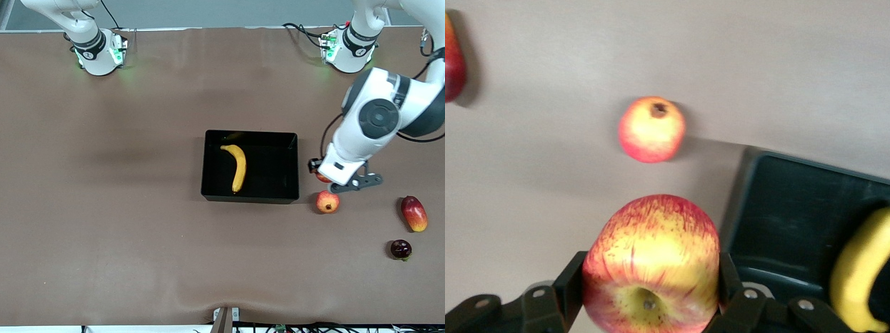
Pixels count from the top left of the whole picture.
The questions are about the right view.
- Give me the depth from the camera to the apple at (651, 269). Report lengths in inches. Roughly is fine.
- In this image, the depth of the apple at (651, 269) is roughly 5 in.
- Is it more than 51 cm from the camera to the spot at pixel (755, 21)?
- No
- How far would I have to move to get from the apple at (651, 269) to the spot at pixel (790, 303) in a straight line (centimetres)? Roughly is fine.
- The real-world distance between the apple at (651, 269) and the spot at pixel (790, 303) is approximately 6 cm.
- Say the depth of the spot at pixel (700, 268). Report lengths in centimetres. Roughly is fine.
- The spot at pixel (700, 268) sits 12 cm from the camera.
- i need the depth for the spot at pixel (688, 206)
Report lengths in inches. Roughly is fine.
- The spot at pixel (688, 206) is at a depth of 6 in.
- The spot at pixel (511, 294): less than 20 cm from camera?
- No
